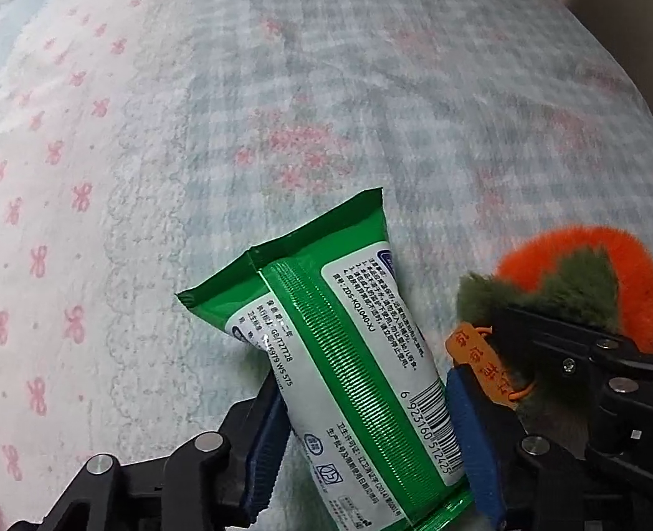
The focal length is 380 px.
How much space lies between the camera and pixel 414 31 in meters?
0.217

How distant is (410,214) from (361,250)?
46 millimetres

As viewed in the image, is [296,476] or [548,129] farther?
[548,129]

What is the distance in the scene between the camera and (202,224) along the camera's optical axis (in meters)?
0.150

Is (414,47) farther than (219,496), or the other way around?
(414,47)

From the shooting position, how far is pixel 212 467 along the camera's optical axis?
7.3cm

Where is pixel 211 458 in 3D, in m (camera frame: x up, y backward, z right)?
(-0.042, -0.074, -0.026)

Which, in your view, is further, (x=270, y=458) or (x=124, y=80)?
(x=124, y=80)

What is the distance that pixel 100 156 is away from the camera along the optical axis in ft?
0.530

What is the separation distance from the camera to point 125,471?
0.073 meters

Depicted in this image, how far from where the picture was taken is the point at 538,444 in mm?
69

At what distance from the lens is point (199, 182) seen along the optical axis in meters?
0.158

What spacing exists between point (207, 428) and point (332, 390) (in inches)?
2.01

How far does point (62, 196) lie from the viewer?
15.2 cm

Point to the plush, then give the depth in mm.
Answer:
(579, 278), 91 mm

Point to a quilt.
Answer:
(311, 98)

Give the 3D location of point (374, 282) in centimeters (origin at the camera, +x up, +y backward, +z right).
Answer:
(-0.5, -11.6, 1.5)

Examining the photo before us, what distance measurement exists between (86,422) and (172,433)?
0.122 feet

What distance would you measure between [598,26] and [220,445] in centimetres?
63.8
